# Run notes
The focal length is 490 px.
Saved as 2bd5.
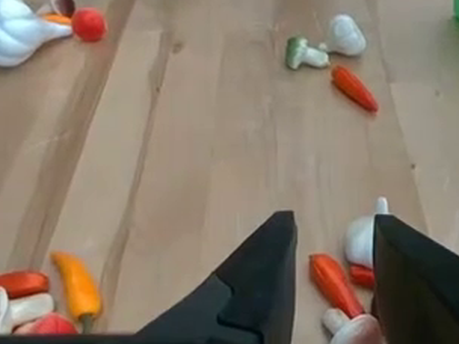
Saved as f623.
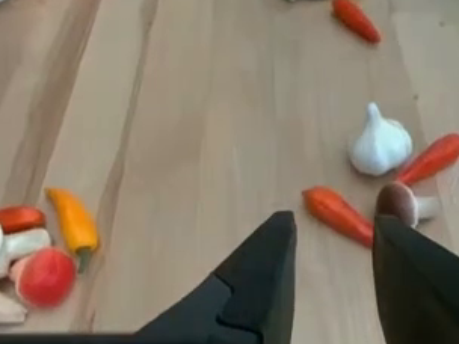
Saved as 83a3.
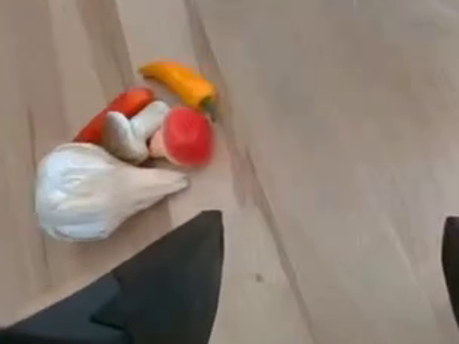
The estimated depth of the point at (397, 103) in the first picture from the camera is 37.3 cm.
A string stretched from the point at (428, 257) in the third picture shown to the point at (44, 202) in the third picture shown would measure 16.2 cm.
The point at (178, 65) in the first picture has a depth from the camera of 42.7 cm.
